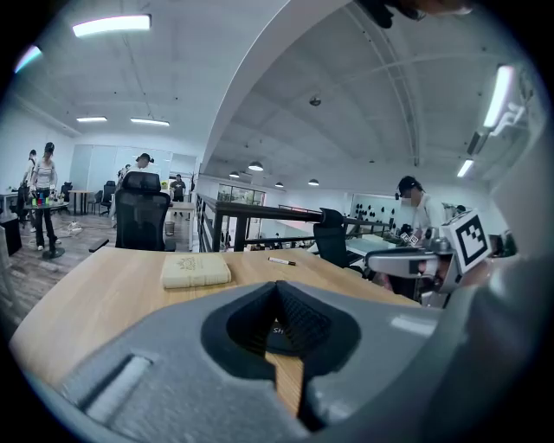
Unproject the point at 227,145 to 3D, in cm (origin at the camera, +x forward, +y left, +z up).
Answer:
(459.5, 195.0, 285.8)

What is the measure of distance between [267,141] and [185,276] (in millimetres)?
5003

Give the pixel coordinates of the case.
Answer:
(280, 333)

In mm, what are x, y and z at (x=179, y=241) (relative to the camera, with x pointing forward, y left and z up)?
(2398, 2079, -517)

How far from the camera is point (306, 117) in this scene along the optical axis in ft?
9.787

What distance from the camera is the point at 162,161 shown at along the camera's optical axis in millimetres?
3277

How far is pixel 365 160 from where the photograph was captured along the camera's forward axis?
4.626 m

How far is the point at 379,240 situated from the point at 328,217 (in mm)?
1294

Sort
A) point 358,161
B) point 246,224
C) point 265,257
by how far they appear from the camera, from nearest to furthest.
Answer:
point 265,257, point 246,224, point 358,161

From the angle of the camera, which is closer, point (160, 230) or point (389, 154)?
point (160, 230)

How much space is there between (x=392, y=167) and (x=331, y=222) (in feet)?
18.133

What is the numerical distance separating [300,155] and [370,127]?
9.545ft

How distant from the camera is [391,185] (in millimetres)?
4133

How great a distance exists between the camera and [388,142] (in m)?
3.010

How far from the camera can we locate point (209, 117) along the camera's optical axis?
9.545 feet

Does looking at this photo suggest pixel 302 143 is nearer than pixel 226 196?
Yes

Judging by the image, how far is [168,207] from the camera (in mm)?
1008

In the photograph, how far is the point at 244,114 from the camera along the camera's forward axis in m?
3.055
